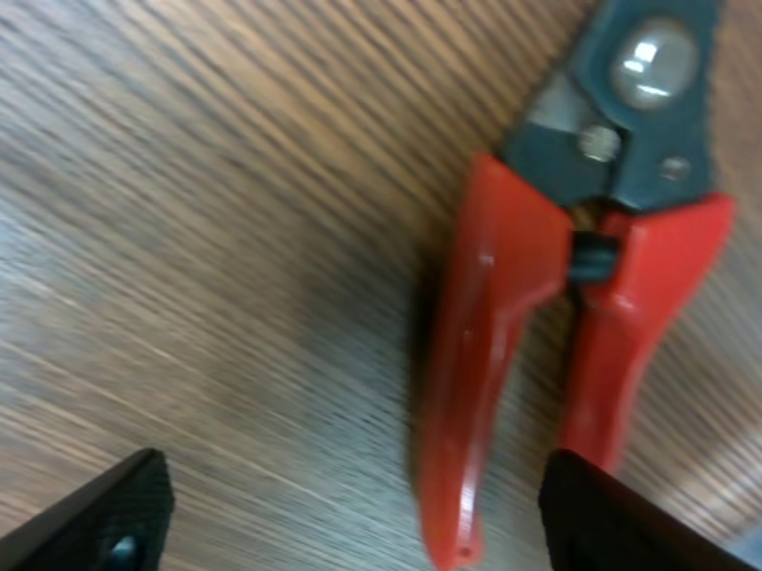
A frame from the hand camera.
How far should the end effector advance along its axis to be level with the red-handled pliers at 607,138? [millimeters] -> Roughly 17 millimeters ahead of the tips.
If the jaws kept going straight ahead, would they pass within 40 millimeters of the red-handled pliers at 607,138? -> Nope.
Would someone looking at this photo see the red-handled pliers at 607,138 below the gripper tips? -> Nope.
